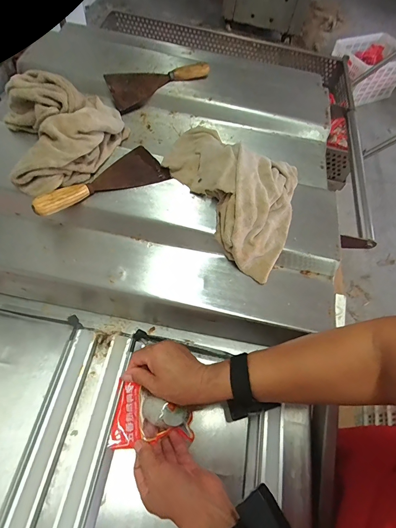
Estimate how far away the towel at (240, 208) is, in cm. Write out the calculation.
Opposite edges: (162, 163), (289, 227)
Real size ≈ 23.3 cm
Apparent size = √((289 - 162)² + (227 - 163)²) = 142 px
Focal length ≈ 310 px
Depth = focal length × real size / apparent size = 310 × 23.3 / 142 = 50.9 cm
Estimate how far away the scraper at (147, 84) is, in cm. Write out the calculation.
Opposite edges: (105, 83), (209, 70)
Real size ≈ 21.7 cm
Apparent size = √((209 - 105)² + (83 - 70)²) = 105 px
Depth = focal length × real size / apparent size = 310 × 21.7 / 105 = 64.1 cm
